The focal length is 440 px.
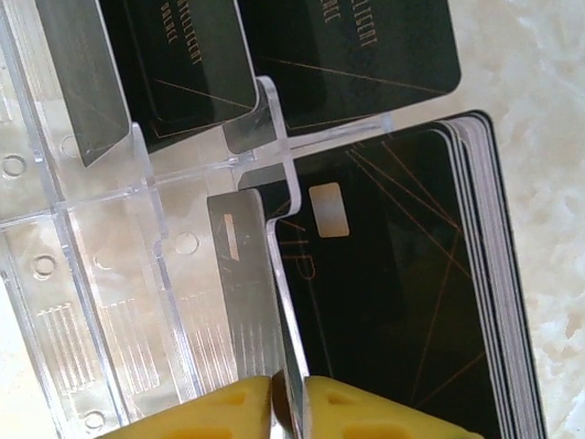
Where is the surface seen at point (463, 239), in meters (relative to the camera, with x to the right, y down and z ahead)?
(0.028, 0.003, 0.070)

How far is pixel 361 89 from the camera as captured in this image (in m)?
0.085

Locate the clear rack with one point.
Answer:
(98, 295)

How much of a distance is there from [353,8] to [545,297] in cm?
20.6

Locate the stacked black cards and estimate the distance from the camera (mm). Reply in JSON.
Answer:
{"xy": [394, 295], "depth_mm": 82}

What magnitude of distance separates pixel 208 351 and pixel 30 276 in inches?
2.82

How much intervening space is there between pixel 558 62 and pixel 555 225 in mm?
84

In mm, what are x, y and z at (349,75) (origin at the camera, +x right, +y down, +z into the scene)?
(11, -28, 86)

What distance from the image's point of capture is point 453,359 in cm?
7.6

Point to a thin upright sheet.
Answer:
[283, 329]

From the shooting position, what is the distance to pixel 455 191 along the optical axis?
0.069 meters

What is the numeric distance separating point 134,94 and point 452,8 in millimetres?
164

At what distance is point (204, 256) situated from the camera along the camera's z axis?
17.0 centimetres

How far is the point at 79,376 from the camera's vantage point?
0.158m

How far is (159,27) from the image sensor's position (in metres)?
0.099

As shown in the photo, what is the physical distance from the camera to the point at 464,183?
69mm

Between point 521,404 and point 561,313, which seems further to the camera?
point 561,313

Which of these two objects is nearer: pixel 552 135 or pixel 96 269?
pixel 96 269

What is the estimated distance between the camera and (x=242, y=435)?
0.066 meters
